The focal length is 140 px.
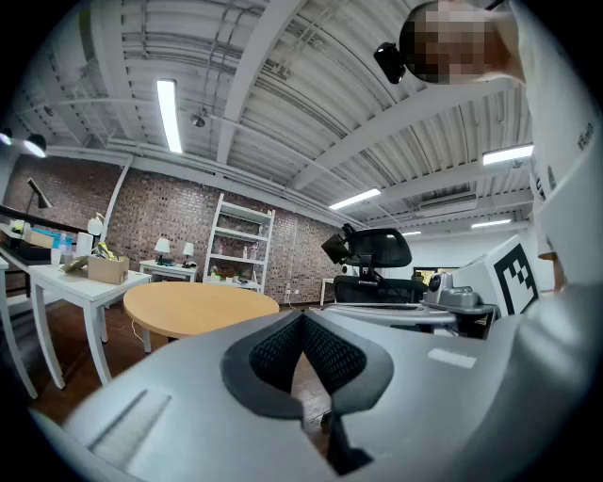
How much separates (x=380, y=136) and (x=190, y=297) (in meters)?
2.487

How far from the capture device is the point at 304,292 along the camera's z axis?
3.559 metres

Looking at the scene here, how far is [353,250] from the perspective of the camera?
0.686 meters

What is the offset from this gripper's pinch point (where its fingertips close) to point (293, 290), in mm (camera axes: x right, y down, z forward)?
(-164, 1150, 3271)

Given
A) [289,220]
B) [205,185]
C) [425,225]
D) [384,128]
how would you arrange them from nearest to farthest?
[384,128], [205,185], [289,220], [425,225]

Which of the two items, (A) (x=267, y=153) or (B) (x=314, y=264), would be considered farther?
(B) (x=314, y=264)

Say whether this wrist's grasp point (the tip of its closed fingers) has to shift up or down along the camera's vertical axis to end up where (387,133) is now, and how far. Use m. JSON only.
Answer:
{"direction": "up", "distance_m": 1.354}

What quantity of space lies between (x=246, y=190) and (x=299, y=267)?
2208 millimetres

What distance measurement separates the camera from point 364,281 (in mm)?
599

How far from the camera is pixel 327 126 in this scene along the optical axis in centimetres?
169.0

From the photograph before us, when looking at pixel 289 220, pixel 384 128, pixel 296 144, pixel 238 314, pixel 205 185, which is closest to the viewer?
pixel 238 314

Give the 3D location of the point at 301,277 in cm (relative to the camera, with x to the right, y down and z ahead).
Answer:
(5.3, 91.0, 354.5)

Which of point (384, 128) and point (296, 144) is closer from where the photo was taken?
point (384, 128)

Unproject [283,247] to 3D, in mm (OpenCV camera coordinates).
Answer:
(-394, 133, 3322)

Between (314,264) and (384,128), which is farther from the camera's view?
(314,264)

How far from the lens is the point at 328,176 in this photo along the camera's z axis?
9.462ft

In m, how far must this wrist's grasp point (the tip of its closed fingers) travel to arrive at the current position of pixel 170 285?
1.305

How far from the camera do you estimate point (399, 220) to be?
409.4 centimetres

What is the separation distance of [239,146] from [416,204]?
454.7 cm

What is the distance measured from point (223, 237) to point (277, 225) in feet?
4.004

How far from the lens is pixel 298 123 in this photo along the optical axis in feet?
5.562

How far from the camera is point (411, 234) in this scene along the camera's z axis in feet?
14.961

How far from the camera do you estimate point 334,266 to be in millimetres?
4221

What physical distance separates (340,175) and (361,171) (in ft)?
1.435

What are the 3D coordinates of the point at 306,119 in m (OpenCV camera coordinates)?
(0.094, -1.695, 1.607)

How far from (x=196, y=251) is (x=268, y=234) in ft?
4.683

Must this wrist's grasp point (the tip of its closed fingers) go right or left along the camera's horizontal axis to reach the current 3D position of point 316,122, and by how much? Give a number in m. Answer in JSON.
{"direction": "right", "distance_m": 0.220}
